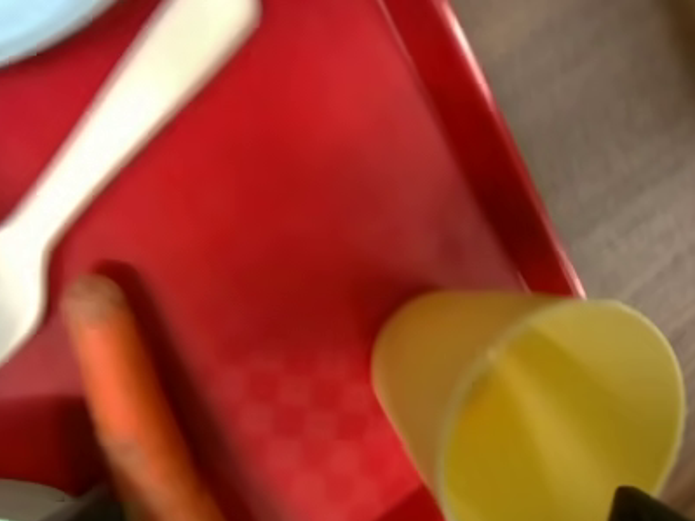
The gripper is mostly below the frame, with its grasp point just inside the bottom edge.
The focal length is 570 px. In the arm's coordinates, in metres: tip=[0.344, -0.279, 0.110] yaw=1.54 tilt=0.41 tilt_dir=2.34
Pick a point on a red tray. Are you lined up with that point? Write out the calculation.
Red tray: pixel (335, 262)
Spot straight below the gripper: (276, 355)
Offset right in the picture: about 0.021 m
Offset up in the picture: about 0.034 m
Picture right, in the arm's axes = (cos(yaw), sin(yaw)) = (cos(1.54), sin(1.54)) = (0.031, 1.000)
Picture up, in the arm's axes = (-sin(yaw), cos(yaw)) = (-1.000, 0.031)
Move = offset right * picture right + offset up * picture up = 0.021 * (0.031, 1.000) + 0.034 * (-1.000, 0.031) = (-0.033, 0.022) m
Goal = tip + move = (0.344, -0.279) + (-0.033, 0.022) = (0.311, -0.257) m
Distance to move = sqrt((-0.033)^2 + 0.022^2) = 0.040 m
Lined up (within 0.02 m)? 0.040 >= 0.02, so no
